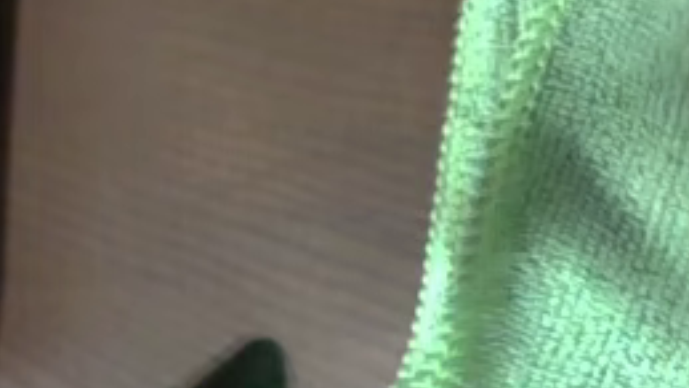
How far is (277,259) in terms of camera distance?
18.6 centimetres

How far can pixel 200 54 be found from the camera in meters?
0.194

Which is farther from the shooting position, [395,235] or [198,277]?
[198,277]

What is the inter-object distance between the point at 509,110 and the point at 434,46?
0.157 ft

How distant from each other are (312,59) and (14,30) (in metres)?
0.100

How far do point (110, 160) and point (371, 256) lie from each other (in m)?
0.078

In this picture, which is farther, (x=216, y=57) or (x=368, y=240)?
(x=216, y=57)

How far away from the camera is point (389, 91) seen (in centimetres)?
16.3

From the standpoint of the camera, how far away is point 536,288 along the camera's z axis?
0.112 m

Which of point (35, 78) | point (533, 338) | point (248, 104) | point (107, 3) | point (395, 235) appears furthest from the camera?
point (35, 78)

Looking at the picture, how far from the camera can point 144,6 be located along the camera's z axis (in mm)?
203

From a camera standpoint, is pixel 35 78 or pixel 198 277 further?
pixel 35 78

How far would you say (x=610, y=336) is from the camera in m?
0.106

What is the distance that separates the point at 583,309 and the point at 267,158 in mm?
92

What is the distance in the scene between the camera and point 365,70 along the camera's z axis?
0.166 m

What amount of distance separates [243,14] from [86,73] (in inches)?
2.09

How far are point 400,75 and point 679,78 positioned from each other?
7.0cm

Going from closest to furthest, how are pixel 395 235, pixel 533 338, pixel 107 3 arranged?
1. pixel 533 338
2. pixel 395 235
3. pixel 107 3

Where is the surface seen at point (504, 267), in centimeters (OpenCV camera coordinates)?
(2.1, 1.0, 11.4)

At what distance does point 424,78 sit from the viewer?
15.8 cm

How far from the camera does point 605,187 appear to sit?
0.345ft

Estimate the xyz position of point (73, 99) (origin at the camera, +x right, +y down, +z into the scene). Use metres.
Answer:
(-0.065, -0.024, 0.223)

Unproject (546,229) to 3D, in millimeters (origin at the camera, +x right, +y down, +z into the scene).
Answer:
(26, 5, 111)
